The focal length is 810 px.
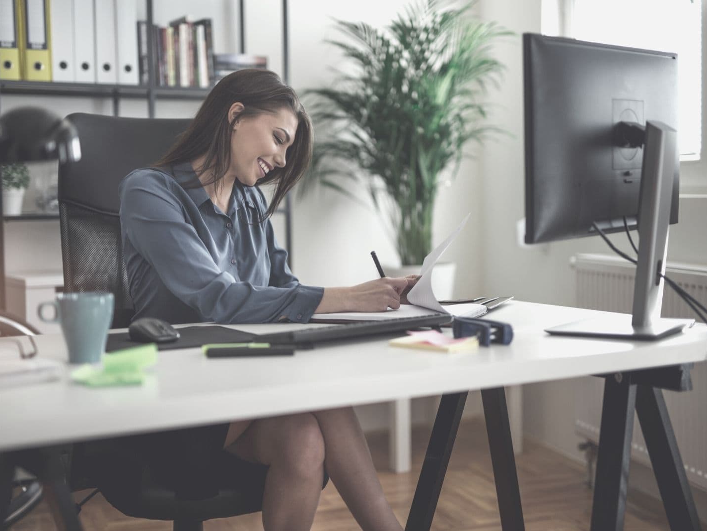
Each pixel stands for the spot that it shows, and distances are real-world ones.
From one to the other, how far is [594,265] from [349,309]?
1.45 meters

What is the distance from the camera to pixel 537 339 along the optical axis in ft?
4.06

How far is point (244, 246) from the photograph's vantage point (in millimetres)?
1801

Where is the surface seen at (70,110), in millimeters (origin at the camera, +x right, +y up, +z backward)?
(-1013, 556, -2902)

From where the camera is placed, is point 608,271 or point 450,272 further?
point 450,272

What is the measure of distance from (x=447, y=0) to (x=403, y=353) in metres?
2.67

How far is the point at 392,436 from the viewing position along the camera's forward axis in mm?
3010

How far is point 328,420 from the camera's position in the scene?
138 centimetres

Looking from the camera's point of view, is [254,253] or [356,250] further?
[356,250]

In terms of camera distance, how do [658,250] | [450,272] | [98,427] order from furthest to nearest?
[450,272] → [658,250] → [98,427]

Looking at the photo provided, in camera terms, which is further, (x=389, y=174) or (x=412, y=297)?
(x=389, y=174)

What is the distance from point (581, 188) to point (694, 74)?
4.54 feet

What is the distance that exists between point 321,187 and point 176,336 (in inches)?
84.0

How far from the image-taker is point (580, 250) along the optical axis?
9.64 feet

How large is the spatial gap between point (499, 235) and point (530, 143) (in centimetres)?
226

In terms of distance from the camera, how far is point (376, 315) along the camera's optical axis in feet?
4.63

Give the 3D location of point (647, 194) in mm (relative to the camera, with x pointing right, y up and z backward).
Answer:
(465, 112, -1295)

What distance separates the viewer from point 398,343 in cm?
117

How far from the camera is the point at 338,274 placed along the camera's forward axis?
3357 millimetres

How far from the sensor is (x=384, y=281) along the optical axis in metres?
1.52

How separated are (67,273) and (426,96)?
1670 mm

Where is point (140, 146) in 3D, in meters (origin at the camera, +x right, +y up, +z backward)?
(-0.47, 0.26, -1.80)

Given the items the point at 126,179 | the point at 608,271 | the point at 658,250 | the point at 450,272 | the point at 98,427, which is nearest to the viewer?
the point at 98,427
